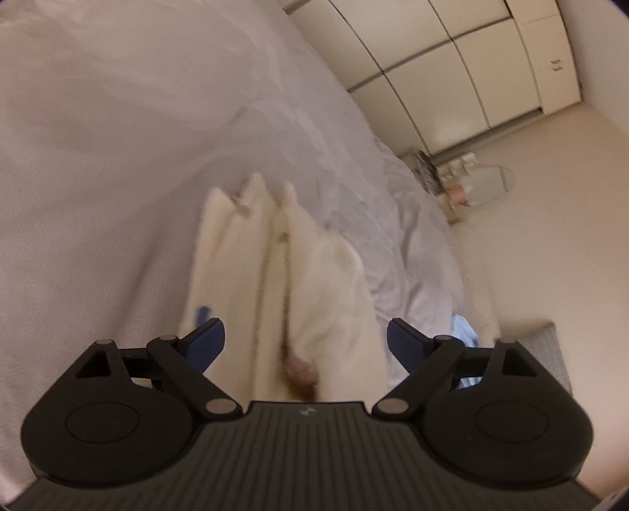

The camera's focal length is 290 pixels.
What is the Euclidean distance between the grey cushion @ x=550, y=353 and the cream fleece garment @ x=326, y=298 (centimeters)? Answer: 152.3
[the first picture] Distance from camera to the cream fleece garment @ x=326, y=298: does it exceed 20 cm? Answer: yes
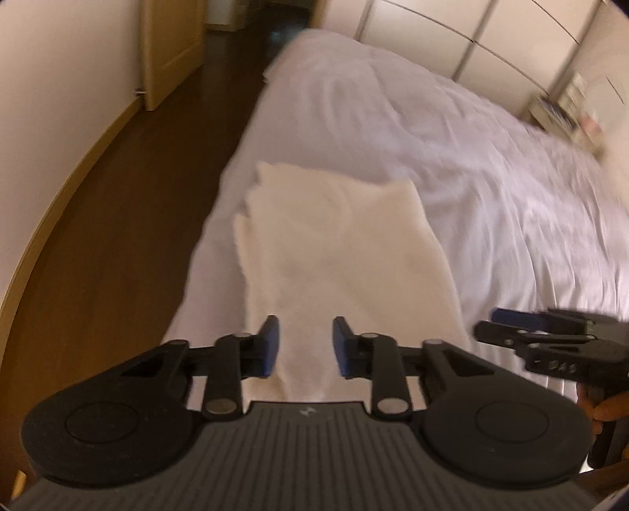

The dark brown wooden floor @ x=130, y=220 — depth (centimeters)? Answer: 101.0
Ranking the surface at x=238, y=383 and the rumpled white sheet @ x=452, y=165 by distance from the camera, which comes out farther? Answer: rumpled white sheet @ x=452, y=165
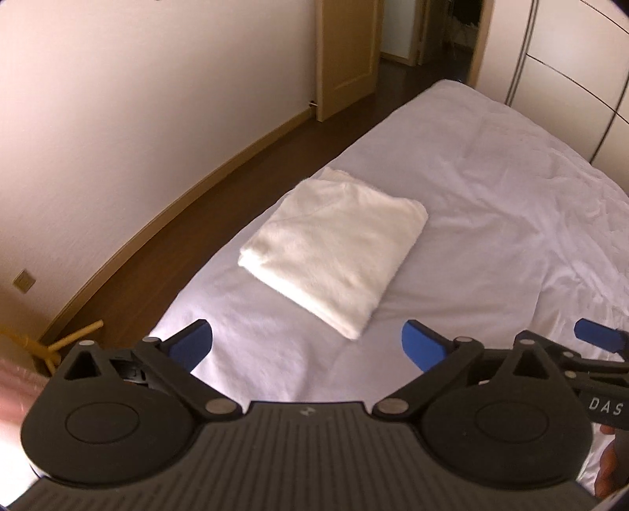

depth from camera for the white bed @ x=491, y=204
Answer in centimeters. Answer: 58.1
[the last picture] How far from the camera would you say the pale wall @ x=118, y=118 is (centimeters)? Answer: 86.3
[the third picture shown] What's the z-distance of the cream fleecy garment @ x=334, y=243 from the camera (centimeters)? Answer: 46.4
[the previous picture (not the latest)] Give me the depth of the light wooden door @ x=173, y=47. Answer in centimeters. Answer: 132.9
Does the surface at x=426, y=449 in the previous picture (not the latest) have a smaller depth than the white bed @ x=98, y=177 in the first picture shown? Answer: yes
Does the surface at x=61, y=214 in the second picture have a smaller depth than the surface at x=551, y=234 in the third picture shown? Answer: no
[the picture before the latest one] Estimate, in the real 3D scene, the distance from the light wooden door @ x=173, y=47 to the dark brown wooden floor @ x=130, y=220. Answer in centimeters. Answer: 119.3
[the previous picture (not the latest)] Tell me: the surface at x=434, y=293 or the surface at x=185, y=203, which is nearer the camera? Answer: surface at x=434, y=293
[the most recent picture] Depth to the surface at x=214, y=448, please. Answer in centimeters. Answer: 4.7
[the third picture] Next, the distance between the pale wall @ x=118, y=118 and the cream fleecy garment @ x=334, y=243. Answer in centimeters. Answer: 100.6
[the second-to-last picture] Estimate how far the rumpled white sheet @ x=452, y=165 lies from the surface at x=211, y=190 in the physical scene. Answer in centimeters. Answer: 97.7
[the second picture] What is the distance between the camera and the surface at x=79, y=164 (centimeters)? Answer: 95.2
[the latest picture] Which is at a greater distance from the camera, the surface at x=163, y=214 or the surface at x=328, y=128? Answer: surface at x=328, y=128
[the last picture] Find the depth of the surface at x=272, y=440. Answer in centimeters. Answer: 5.1
